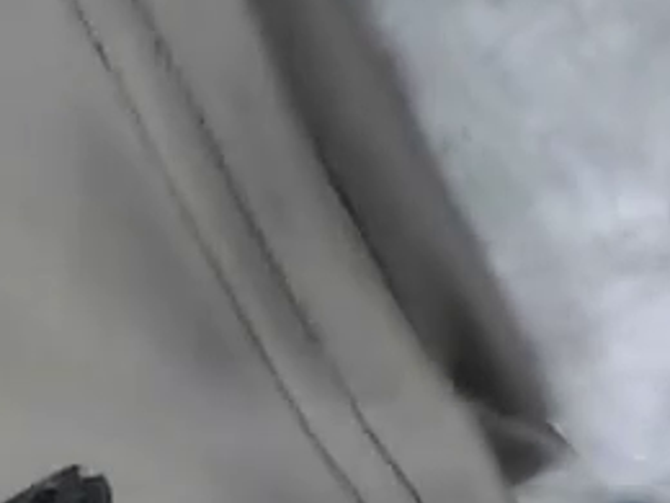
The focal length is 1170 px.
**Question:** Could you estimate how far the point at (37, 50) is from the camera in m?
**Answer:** 0.151

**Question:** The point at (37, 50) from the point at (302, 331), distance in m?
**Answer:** 0.052

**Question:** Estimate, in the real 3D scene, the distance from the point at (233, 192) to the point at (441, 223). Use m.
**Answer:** 0.028

